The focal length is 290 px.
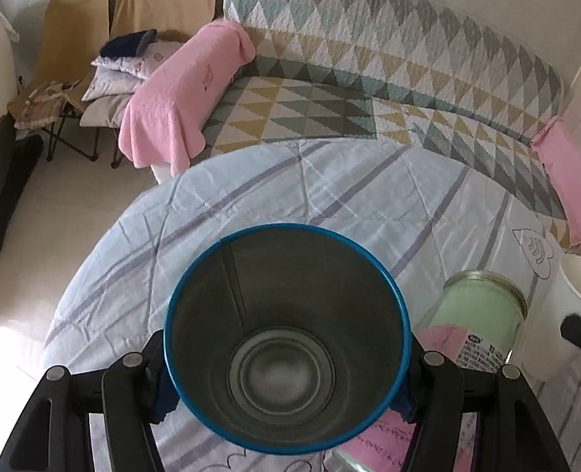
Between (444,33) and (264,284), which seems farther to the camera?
(444,33)

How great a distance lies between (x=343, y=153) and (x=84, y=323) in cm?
26.3

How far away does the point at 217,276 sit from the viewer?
8.9cm

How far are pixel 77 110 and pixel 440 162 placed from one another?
1.250 m

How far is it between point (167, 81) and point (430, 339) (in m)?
0.713

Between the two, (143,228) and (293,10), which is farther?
(293,10)

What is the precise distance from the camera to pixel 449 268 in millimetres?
202

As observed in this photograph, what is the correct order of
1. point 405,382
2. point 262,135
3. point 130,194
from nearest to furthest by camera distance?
1. point 405,382
2. point 262,135
3. point 130,194

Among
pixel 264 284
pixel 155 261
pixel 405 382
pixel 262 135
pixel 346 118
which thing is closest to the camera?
pixel 405 382

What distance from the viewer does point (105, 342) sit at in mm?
151

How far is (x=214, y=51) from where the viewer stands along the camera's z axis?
703mm

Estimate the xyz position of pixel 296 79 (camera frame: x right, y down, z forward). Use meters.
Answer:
(0.025, -0.602, 0.978)

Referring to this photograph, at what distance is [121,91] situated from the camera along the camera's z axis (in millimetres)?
833

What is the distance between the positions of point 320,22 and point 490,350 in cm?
108.4

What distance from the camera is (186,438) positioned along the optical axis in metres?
0.129

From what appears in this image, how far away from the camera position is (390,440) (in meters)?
0.096

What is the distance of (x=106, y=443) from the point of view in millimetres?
115

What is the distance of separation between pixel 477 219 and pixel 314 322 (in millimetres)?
218

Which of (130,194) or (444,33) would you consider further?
(130,194)

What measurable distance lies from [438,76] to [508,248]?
39.05 inches

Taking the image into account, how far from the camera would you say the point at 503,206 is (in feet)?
0.805

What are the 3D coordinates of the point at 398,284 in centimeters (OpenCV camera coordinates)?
(7.7, 3.5, 19.2)

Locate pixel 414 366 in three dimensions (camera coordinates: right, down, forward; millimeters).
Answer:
(38, 40, 75)
